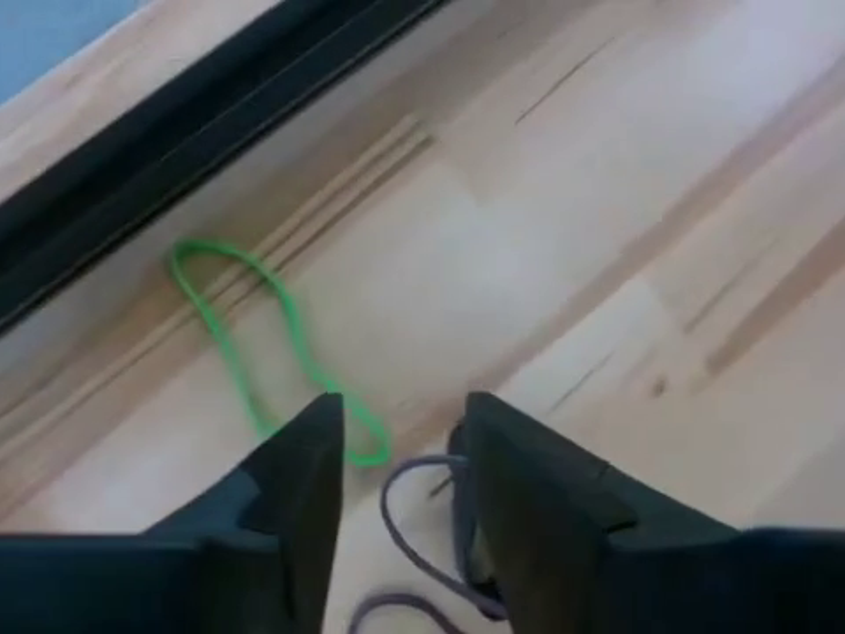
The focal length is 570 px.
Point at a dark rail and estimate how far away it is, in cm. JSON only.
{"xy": [94, 196], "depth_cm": 13.0}
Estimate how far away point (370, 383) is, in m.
0.160
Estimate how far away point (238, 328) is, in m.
0.153
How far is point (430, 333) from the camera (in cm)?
16.2
